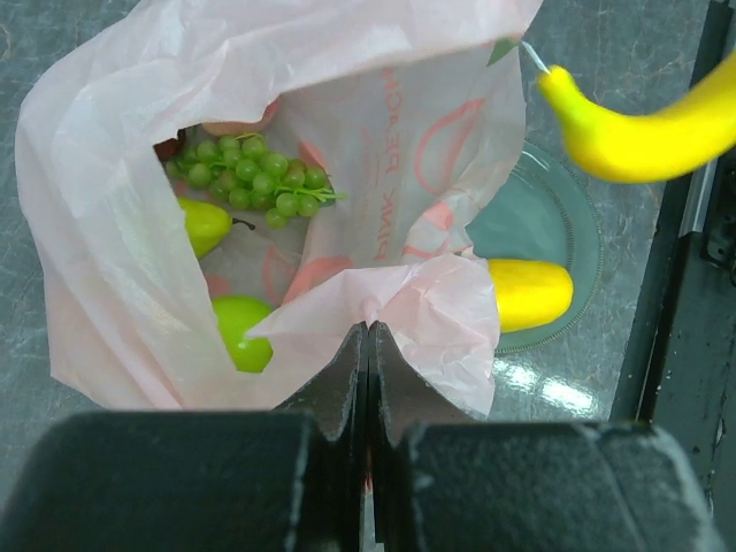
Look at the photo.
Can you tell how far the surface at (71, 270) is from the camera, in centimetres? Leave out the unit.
19.7
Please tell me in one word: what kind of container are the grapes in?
Bag
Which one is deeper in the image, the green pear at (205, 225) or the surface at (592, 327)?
surface at (592, 327)
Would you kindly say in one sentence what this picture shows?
The picture shows a dark gripper at the edge of an open pink plastic bag of fruit, with a dish and more yellow items nearby.
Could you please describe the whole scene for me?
A pale pink plastic bag lies open on a grey, marbled surface, with green grapes and other fruit visible inside it. Beside the bag are a glassy, blue-green dish with a yellow item on it and a yellow, banana-like object at the upper right. The dark jaws of a gripper reach in from the bottom and meet at the edge of the bag.
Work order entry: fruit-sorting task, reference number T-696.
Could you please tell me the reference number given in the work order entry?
The reference number is T-696.
